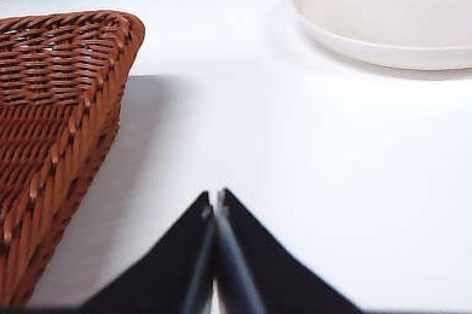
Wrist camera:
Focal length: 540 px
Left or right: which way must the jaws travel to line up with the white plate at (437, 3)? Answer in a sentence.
From the hand's current position, the white plate at (437, 3) is to the right.
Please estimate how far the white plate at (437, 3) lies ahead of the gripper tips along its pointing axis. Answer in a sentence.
The axial distance from the jaws to the white plate at (437, 3) is 0.325 m.
